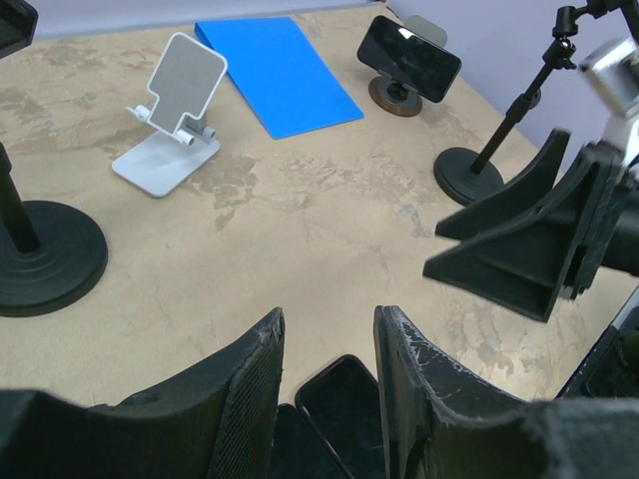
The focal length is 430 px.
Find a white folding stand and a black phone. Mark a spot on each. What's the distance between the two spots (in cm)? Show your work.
White folding stand: at (156, 165), depth ≈ 46.5 cm
Black phone: at (393, 52), depth ≈ 62.0 cm
Offset across the image ≈ 33.2 cm
Depth offset = 62.0 - 46.5 = 15.5 cm
Distance = √(offset across the image² + depth offset²) = √(33.2² + 15.5²) = 36.6 cm
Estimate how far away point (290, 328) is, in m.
0.42
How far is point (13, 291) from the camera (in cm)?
34.1
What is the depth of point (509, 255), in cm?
25.5
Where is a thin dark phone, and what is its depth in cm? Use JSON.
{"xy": [337, 399], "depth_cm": 39.0}
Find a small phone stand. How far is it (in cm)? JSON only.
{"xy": [393, 95], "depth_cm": 68.2}
